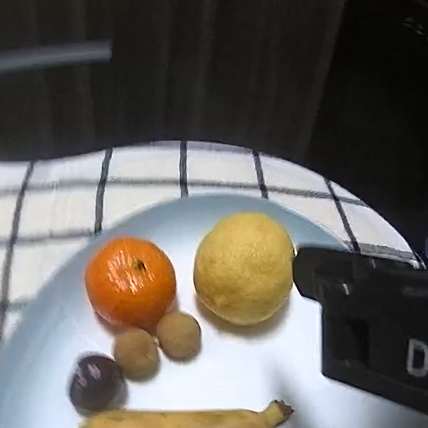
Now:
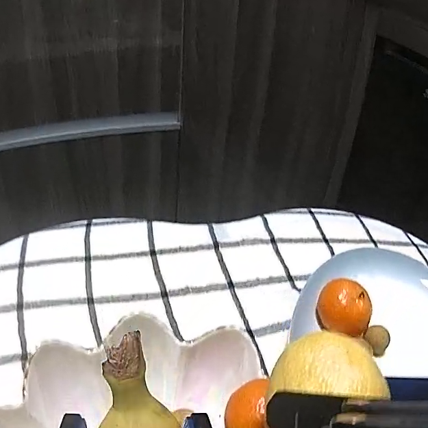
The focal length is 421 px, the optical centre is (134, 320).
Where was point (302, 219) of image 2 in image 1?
[167, 156]
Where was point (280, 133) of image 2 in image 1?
[237, 67]
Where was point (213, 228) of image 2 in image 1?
[34, 169]
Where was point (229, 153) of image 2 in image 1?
[173, 88]
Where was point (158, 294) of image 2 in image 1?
out of view
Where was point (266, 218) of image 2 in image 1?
[113, 154]
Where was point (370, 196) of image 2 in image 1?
[343, 146]
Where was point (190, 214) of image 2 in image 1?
hidden
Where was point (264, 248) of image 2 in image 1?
[85, 193]
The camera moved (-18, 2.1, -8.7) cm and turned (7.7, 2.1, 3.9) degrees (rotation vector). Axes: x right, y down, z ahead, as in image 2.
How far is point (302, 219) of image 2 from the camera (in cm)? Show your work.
In image 1: (167, 156)
Lens distortion: too large to triangulate
Depth ≈ 42.7 cm
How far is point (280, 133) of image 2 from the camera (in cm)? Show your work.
In image 1: (237, 67)
Lens distortion: too large to triangulate
Depth ≈ 80.5 cm
